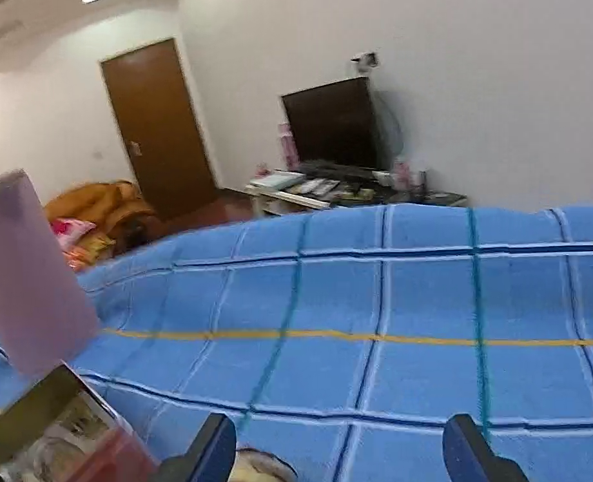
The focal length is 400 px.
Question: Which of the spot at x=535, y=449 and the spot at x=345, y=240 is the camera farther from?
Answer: spot at x=345, y=240

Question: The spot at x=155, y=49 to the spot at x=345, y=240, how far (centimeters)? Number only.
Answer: 452.6

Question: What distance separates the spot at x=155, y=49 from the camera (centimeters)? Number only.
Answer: 392.6

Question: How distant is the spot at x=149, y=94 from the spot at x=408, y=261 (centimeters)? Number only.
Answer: 442.3

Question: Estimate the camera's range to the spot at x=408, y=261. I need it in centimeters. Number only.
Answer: 31.3

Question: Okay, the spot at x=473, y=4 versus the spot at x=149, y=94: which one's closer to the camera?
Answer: spot at x=473, y=4

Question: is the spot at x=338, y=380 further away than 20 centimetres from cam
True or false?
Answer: True.

